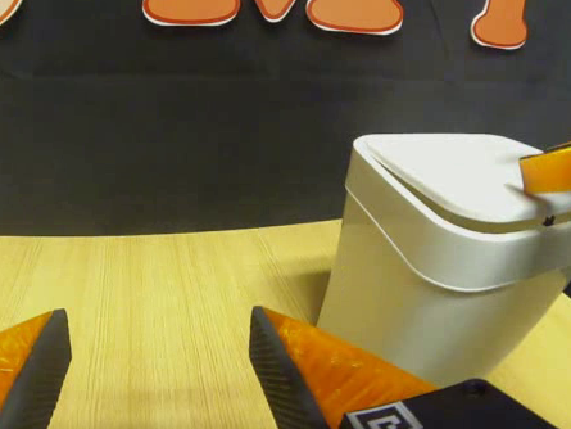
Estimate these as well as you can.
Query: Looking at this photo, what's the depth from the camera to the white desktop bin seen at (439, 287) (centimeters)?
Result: 28.8
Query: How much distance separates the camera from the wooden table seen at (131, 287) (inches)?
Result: 21.5
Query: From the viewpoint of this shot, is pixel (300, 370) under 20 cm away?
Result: Yes
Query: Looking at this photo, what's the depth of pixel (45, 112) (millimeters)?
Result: 447
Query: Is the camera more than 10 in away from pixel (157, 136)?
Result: Yes
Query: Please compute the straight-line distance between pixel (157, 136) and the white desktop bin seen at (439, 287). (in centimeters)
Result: 42.0
